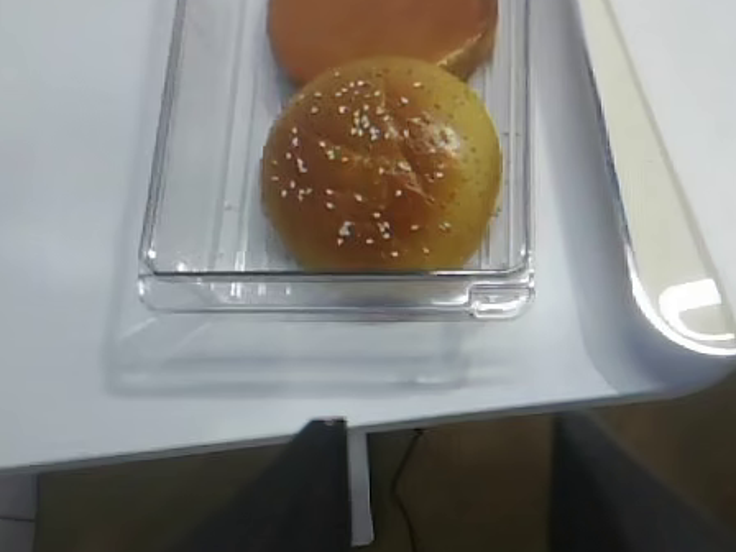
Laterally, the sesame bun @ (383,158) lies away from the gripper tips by 2 cm to the left.
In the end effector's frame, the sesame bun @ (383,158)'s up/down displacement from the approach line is 2 cm up.
